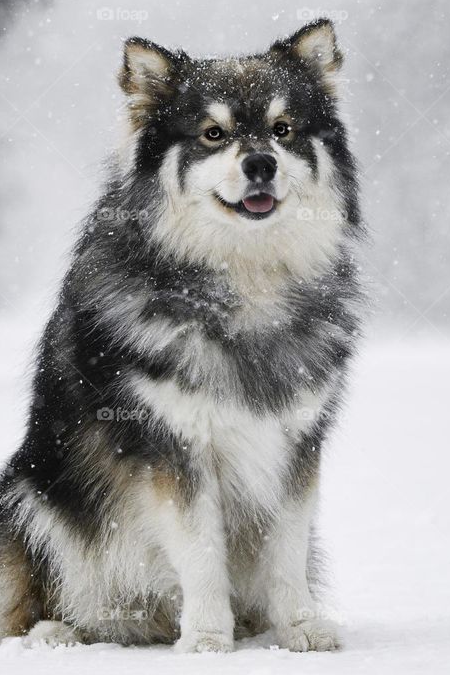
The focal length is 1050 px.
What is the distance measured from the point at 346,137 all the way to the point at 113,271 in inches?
39.7

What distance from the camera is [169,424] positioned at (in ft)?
10.2

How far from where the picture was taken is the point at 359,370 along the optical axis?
383 cm

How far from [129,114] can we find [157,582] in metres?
1.58

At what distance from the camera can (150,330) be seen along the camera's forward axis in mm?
3234

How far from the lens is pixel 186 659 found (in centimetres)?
285

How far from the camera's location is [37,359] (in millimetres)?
3830

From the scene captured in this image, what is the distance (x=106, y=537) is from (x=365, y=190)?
163 cm

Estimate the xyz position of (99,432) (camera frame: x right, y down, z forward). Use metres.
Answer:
(-0.39, 0.30, 3.32)

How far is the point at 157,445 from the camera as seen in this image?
314 cm

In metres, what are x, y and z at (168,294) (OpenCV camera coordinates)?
(-0.18, -0.13, 3.31)

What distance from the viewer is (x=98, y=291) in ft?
11.2

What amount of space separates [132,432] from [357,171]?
135 centimetres

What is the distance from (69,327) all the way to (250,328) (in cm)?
62

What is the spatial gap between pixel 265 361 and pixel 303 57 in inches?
47.2

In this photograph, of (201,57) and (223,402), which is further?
(201,57)

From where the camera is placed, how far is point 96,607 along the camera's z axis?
11.5 ft

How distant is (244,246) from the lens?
11.2 feet

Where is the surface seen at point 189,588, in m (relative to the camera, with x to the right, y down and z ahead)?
(-0.11, 0.76, 3.17)
